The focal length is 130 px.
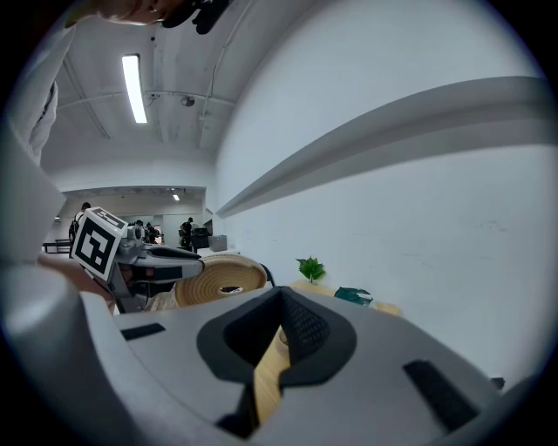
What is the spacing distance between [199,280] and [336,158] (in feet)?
2.480

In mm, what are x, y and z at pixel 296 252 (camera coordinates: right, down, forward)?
(106, 216, 935)

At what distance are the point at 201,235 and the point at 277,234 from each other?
2.788 meters

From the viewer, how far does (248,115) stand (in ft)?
4.102

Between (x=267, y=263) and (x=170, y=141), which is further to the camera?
(x=170, y=141)

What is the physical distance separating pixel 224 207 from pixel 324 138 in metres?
2.154

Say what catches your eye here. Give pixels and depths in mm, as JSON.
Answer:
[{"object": "lid", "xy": [221, 279], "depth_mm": 226}]

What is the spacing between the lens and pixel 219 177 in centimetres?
249.8

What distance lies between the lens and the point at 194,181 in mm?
2952

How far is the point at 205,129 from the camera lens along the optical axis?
2295 mm

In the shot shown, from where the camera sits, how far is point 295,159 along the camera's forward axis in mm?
737

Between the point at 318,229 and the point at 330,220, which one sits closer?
the point at 330,220

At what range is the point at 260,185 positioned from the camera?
3.906ft

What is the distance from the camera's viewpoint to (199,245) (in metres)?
2.974

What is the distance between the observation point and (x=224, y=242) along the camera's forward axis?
2.169 meters

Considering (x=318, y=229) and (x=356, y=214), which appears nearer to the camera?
(x=356, y=214)

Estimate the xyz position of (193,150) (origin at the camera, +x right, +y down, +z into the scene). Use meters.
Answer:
(-2.342, -1.939, 2.895)

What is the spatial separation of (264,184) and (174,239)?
571.2cm
